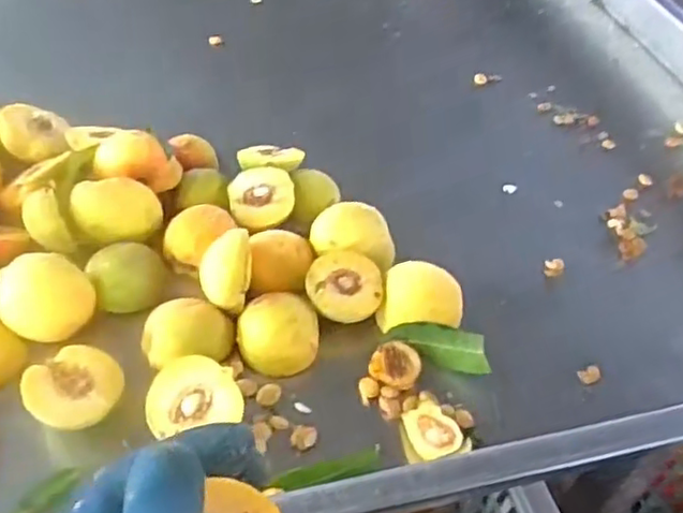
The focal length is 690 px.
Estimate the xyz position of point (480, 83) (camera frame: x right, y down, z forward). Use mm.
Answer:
(147, -183, 726)

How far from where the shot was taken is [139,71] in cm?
73.5

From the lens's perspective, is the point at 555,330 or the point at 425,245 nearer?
the point at 555,330

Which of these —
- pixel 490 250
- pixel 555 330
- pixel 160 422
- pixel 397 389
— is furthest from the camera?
pixel 490 250

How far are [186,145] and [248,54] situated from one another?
6.80 inches

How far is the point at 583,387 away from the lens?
1.599 feet

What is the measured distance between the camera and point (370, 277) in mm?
500

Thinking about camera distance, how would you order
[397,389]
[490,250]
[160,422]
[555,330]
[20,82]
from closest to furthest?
[160,422]
[397,389]
[555,330]
[490,250]
[20,82]

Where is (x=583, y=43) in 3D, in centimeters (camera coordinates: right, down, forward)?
(28.1, -24.6, 79.6)

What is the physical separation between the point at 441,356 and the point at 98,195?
0.891 ft

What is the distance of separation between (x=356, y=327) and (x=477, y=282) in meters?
0.103

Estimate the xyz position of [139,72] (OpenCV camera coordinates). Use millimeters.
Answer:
(-215, -196, 733)

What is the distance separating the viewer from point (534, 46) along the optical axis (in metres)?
0.785

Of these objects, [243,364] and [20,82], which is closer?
[243,364]

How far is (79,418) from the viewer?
0.418 meters

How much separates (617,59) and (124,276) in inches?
23.59

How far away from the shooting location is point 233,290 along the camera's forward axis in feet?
1.576

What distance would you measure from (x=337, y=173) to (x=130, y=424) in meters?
0.276

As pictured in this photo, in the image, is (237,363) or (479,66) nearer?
(237,363)

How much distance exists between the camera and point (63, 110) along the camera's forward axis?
68.7cm

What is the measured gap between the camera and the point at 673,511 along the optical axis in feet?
2.438

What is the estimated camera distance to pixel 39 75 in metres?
0.748

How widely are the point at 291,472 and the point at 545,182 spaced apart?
1.191ft
